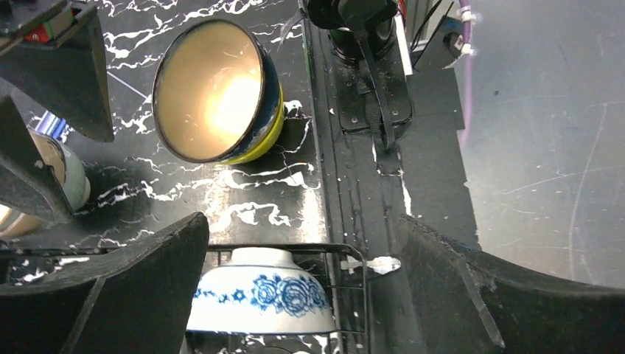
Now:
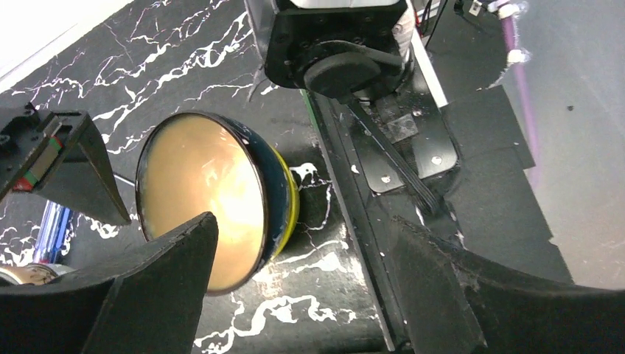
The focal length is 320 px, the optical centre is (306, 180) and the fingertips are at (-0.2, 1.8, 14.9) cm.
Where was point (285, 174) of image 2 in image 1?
[279, 98]
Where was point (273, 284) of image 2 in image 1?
[244, 191]
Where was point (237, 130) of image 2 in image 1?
[258, 43]
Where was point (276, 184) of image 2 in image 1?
[271, 98]
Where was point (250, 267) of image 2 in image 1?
[227, 147]
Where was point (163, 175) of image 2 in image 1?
[179, 74]
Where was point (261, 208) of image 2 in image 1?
[256, 102]
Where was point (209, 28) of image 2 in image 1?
out of view
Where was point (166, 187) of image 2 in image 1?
[178, 84]
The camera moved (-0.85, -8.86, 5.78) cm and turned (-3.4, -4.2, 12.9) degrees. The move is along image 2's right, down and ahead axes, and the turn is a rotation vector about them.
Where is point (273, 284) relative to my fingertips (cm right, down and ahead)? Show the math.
Match in image 1: (244, 191)
Lens distortion: small
Corrected for the turn = (244, 191) rotated by (3.4, 4.2, -12.9) degrees = (270, 183)
Parallax in y = 183 - 284 = -101 px
Pixels from centre = 183 - 180 = 3 px
Depth = (focal length · move down - pixels from centre · move ahead) / parallax = (320 · (-8.86) - 3 · 5.78) / (-101) = (-2835.2 - 17.34) / (-101) = -2852.54 / (-101) = 28.2 cm
Right of the camera = (x - centre x) · depth / focal length = (273 - 306) · 28.2 / 320 = -2.9 cm
Down from the camera = (y - centre y) · depth / focal length = (284 - 180) · 28.2 / 320 = 9.2 cm
Offset = (right, down, depth) - fingertips = (-2.9, 9.2, 28.2) - (-0.2, 1.8, 14.9) = (-2.7, 7.4, 13.3) cm
Between the fingers? no
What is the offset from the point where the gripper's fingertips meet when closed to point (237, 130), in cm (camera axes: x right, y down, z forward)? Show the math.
Match in image 1: (258, 43)
Lens distortion: small
Corrected for the turn = (258, 43) rotated by (3.4, 4.2, -12.9) degrees = (249, 34)
Parallax in y = 34 - 130 = -96 px
Pixels from centre = 34 - 180 = -146 px
Depth = (focal length · move down - pixels from centre · move ahead) / parallax = (320 · (-8.86) - (-146) · 5.78) / (-96) = (-2835.2 - (-843.88)) / (-96) = -1991.32 / (-96) = 20.7 cm
Right of the camera = (x - centre x) · depth / focal length = (237 - 306) · 20.7 / 320 = -4.5 cm
Down from the camera = (y - centre y) · depth / focal length = (130 - 180) · 20.7 / 320 = -3.2 cm
Offset = (right, down, depth) - fingertips = (-4.5, -3.2, 20.7) - (-0.2, 1.8, 14.9) = (-4.3, -5.0, 5.8) cm
Between the fingers? no
